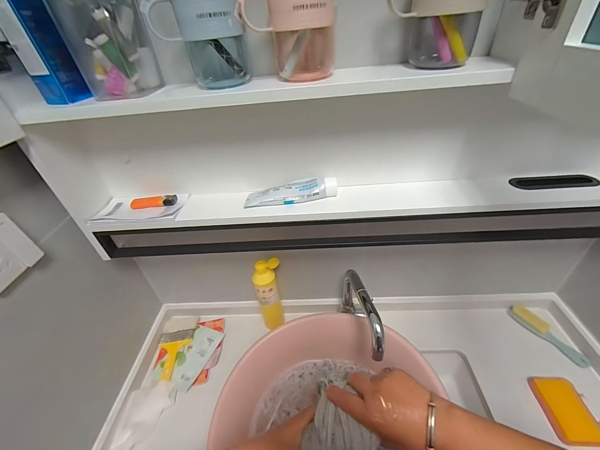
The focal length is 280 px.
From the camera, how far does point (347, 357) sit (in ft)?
2.23

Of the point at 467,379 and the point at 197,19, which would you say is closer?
the point at 197,19

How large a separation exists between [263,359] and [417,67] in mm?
629

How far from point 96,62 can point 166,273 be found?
21.04 inches

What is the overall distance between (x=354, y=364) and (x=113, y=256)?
0.59 m

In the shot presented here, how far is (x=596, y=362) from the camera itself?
58.3 centimetres

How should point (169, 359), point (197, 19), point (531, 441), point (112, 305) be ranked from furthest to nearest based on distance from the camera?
1. point (169, 359)
2. point (112, 305)
3. point (197, 19)
4. point (531, 441)

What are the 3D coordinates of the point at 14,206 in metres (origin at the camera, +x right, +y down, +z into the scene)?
(-0.425, -0.028, 0.411)

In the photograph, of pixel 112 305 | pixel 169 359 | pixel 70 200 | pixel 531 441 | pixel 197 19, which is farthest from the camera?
pixel 169 359

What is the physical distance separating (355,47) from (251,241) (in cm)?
46.2

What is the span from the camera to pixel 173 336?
0.73 meters

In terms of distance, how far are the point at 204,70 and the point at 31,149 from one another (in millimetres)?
286

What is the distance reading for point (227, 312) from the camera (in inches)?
31.87

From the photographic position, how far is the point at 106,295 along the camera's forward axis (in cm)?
60.5

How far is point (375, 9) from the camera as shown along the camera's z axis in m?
0.38

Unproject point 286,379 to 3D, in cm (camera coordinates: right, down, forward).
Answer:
(-3.2, 37.2, 66.3)

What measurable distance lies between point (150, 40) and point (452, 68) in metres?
0.42

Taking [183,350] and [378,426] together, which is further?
[183,350]

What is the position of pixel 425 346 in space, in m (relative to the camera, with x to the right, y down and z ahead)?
(0.307, 0.299, 0.677)

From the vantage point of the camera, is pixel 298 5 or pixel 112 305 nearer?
pixel 298 5

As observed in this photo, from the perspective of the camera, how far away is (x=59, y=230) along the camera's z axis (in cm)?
48.7

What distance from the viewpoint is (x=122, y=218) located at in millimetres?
485

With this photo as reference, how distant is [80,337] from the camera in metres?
0.55
